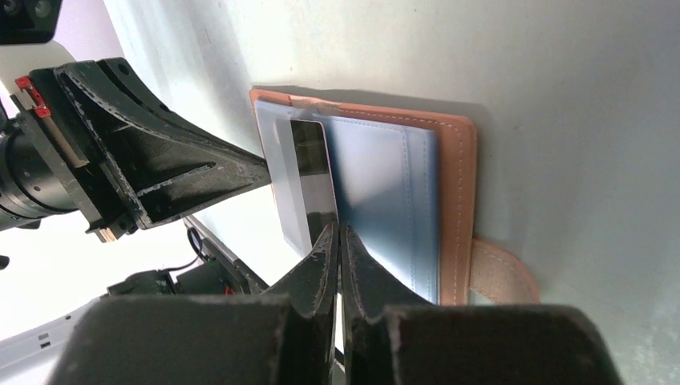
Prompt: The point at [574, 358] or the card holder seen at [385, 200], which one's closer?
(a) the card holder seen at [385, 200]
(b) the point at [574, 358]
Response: (b) the point at [574, 358]

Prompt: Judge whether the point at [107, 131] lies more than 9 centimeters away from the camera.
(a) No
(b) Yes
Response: (b) Yes

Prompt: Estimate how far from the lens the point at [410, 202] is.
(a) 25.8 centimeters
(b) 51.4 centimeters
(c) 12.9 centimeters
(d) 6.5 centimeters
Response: (c) 12.9 centimeters

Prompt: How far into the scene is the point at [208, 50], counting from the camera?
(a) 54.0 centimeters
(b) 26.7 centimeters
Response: (b) 26.7 centimeters

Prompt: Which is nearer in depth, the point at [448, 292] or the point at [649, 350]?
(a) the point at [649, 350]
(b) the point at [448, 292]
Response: (a) the point at [649, 350]

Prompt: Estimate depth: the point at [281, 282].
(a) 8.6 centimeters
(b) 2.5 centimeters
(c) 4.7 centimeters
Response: (a) 8.6 centimeters

